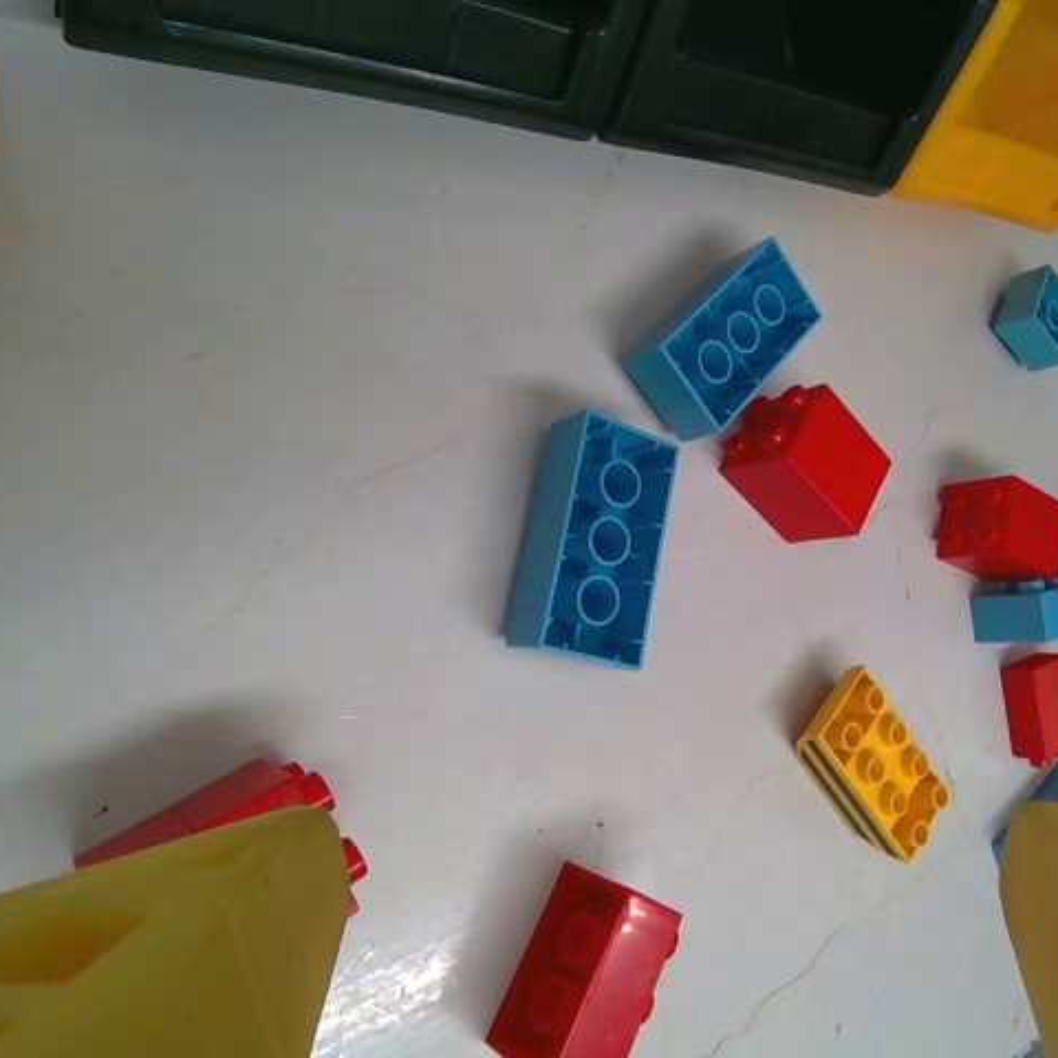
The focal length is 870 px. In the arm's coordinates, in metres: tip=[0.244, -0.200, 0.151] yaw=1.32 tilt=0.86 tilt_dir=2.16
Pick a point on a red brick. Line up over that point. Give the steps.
Red brick: pixel (587, 964)
Going straight down, the gripper lands at: (312, 753)
Gap right in the image ≈ 0.060 m
Gap up in the image ≈ -0.052 m
Image right, in the arm's axes = (cos(yaw), sin(yaw)) = (cos(1.32), sin(1.32)) = (0.248, 0.969)
Image up, in the arm's axes = (-sin(yaw), cos(yaw)) = (-0.969, 0.248)
Move = gap right × image right + gap up × image up = 0.060 × (0.248, 0.969) + (-0.052) × (-0.969, 0.248) = (0.065, 0.045) m
New position = tip + move = (0.244, -0.200) + (0.065, 0.045) = (0.309, -0.155) m
Length of the move = √(0.065² + 0.045²) = 0.079 m
Already lined up (within 0.02 m)? 0.079 ≥ 0.02, so no
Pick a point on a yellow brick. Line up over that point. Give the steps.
Yellow brick: pixel (876, 759)
Going straight down, the gripper lands at: (312, 753)
Gap right in the image ≈ 0.171 m
Gap up in the image ≈ -0.013 m
Image right, in the arm's axes = (cos(yaw), sin(yaw)) = (cos(1.32), sin(1.32)) = (0.248, 0.969)
Image up, in the arm's axes = (-sin(yaw), cos(yaw)) = (-0.969, 0.248)
Move = gap right × image right + gap up × image up = 0.171 × (0.248, 0.969) + (-0.013) × (-0.969, 0.248) = (0.055, 0.162) m
New position = tip + move = (0.244, -0.200) + (0.055, 0.162) = (0.299, -0.038) m
Length of the move = √(0.055² + 0.162²) = 0.171 m
Already lined up (within 0.02 m)? 0.171 ≥ 0.02, so no
